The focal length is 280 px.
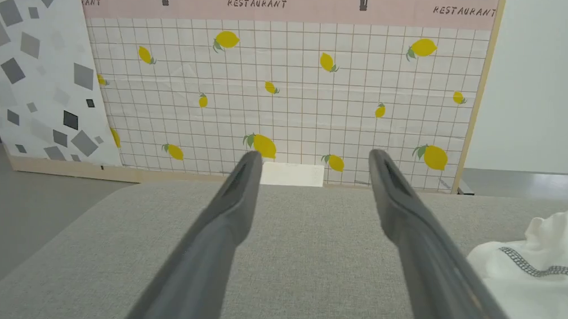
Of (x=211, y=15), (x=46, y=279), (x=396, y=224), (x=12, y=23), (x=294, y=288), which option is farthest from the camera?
(x=12, y=23)

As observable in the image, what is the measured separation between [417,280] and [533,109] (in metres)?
1.26

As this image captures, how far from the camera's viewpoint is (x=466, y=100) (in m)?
0.79

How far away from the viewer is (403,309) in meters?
0.26

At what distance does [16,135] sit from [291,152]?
1.10m

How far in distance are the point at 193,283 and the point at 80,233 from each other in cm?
41.5

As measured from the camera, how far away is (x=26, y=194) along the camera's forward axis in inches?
42.92

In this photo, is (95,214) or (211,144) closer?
(95,214)

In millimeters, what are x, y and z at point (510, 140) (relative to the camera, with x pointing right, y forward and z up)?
(882, 989, 70)

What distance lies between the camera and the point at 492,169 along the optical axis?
3.455ft

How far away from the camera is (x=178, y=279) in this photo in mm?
65

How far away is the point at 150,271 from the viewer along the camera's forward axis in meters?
0.32

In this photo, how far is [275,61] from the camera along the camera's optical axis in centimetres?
84.3

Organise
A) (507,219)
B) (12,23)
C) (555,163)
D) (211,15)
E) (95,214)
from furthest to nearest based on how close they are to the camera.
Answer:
1. (555,163)
2. (12,23)
3. (211,15)
4. (95,214)
5. (507,219)

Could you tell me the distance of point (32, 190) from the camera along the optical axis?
1.11 m

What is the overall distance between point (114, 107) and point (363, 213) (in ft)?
3.21

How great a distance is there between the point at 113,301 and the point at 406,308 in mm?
282

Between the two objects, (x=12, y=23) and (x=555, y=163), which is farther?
(x=555, y=163)

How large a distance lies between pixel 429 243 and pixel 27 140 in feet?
4.91

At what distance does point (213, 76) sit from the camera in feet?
2.94

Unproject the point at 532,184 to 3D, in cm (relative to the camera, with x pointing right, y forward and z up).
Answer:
(103.1, 105.3, -10.9)

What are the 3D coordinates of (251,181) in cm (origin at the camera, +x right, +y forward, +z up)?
(-1.1, 9.8, -0.7)

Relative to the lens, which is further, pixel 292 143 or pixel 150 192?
pixel 292 143
